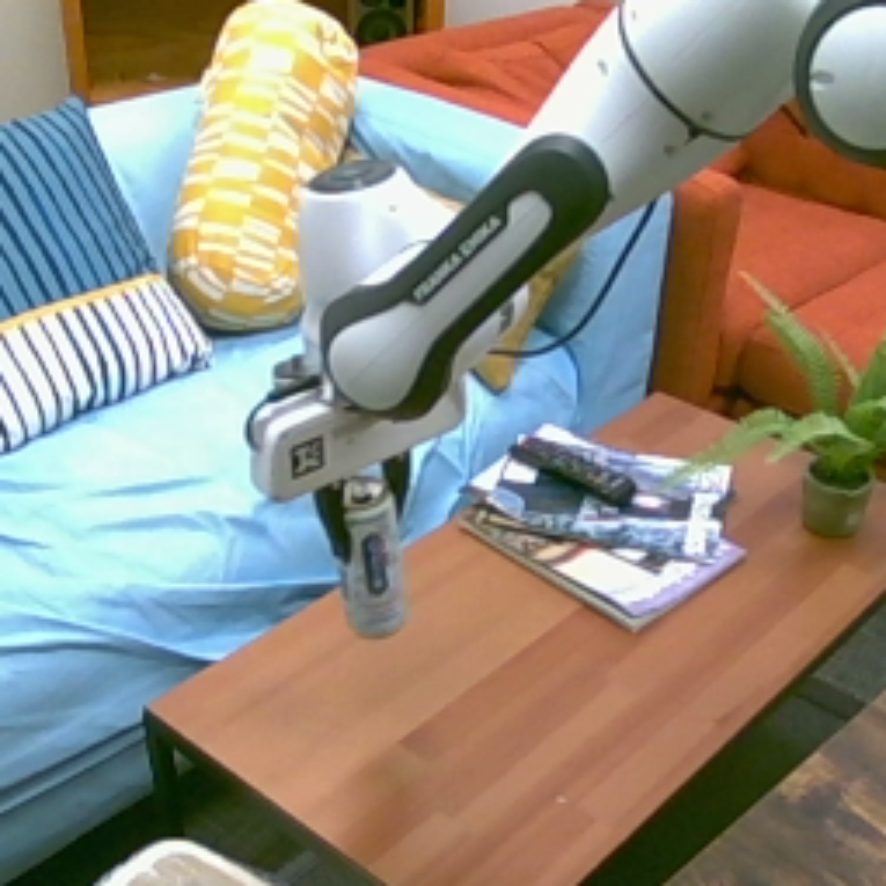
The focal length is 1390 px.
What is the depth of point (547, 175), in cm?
85.0
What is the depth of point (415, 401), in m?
0.974
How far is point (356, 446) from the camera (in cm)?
116.0
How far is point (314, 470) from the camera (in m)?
1.146
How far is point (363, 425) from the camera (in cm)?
115.6
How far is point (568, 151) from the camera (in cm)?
84.7
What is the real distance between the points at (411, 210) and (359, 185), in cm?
4.3
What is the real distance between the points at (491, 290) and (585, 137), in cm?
11.4
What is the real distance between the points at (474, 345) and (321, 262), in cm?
15.1
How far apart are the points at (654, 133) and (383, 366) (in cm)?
24.2
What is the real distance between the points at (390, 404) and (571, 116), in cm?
23.7
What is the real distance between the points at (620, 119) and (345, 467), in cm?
42.1
